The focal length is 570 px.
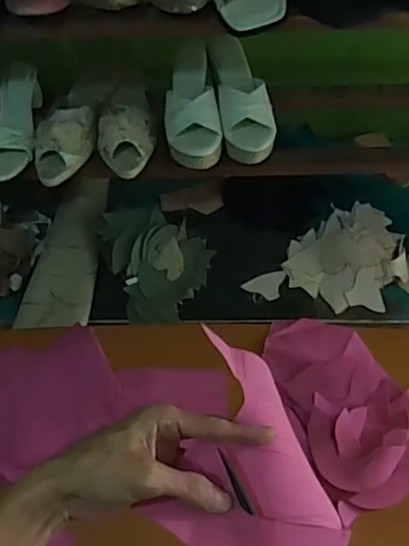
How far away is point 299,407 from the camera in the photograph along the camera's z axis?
0.797 metres

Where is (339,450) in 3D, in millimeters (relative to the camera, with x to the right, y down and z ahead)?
(182, 239, 753)

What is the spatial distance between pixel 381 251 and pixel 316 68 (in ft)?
1.221

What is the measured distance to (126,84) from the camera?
3.155 feet

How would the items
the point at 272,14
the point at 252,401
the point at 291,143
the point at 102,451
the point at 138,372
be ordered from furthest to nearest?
1. the point at 291,143
2. the point at 138,372
3. the point at 272,14
4. the point at 252,401
5. the point at 102,451

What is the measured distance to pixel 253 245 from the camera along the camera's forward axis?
1.093m

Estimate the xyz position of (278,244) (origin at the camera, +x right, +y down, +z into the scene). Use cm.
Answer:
(14.0, -5.2, 108.9)

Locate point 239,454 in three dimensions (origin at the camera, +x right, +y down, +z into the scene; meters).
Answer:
(0.026, 0.134, 0.413)

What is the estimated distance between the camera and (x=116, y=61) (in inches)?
37.69

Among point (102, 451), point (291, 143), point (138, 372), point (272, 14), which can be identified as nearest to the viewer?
point (102, 451)

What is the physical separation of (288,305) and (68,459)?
669 mm

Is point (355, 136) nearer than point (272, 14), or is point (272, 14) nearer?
point (272, 14)

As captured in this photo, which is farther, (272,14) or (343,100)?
(343,100)

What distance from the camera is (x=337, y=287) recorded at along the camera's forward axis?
1018 millimetres

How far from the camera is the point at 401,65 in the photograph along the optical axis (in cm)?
111.1

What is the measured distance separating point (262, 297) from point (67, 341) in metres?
0.350

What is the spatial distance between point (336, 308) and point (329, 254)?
9.7cm

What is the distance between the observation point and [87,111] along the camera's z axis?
2.911ft

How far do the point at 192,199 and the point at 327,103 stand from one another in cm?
31.3

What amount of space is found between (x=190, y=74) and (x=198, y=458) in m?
0.664

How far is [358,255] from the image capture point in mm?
1010

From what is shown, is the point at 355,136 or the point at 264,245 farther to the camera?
the point at 355,136

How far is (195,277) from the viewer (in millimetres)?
1039
